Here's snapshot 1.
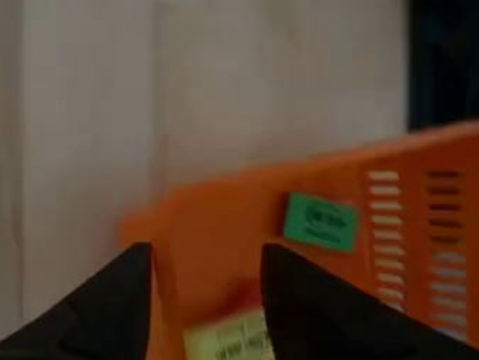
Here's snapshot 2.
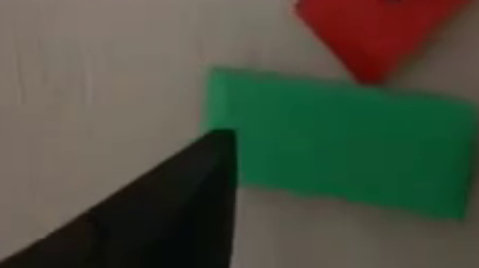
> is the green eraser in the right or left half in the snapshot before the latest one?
right
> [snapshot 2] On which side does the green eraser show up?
right
